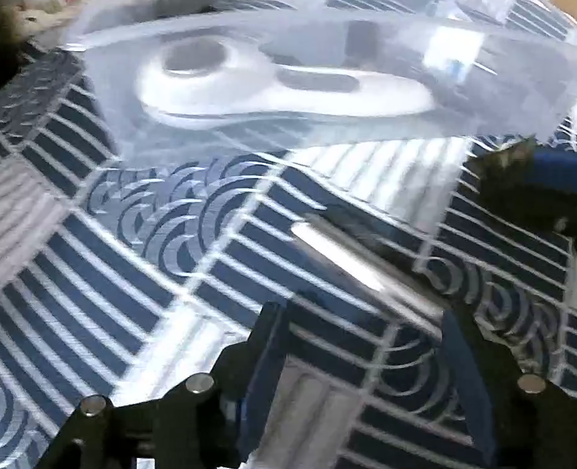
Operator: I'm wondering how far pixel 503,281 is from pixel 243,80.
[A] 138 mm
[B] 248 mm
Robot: [A]
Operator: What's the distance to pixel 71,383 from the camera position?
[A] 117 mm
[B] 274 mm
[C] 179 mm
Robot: [A]
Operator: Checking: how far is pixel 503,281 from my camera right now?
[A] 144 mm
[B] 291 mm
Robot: [A]
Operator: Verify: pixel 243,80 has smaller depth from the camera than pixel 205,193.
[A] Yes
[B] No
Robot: [A]
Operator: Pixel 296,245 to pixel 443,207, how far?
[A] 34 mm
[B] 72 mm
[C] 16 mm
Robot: [B]
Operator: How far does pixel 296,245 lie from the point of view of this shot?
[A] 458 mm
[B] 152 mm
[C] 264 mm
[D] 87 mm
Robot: [B]
